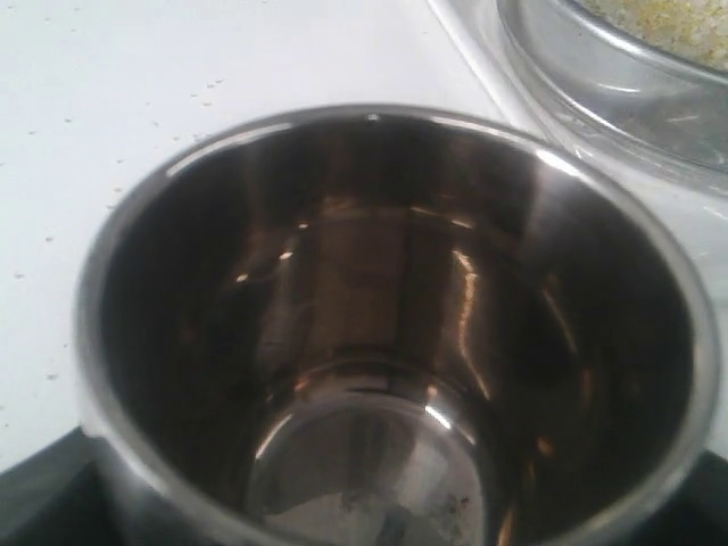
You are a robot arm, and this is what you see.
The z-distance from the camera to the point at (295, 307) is 0.12 m.
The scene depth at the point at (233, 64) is 0.24 m.
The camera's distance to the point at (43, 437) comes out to 0.15 m.
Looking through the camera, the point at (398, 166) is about 0.11 m away.
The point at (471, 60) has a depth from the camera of 0.24 m.
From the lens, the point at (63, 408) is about 0.16 m away.
